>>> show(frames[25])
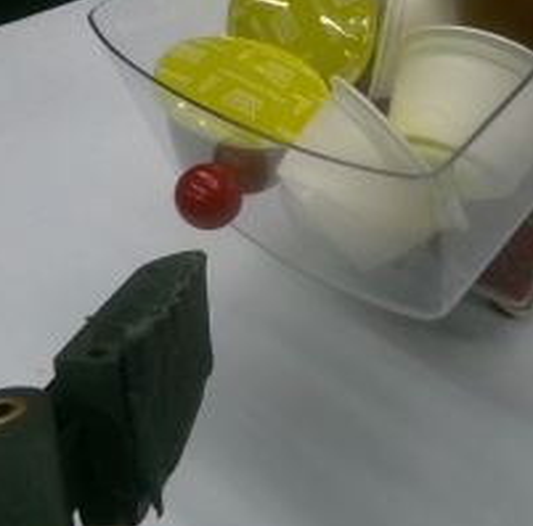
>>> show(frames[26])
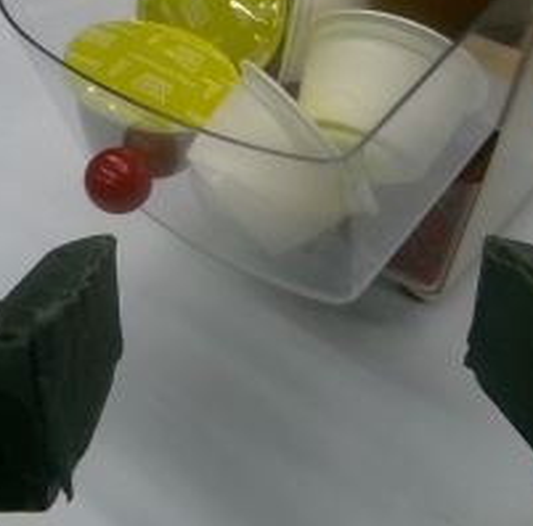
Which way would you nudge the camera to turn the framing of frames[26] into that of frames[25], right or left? left
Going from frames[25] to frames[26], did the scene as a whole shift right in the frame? no
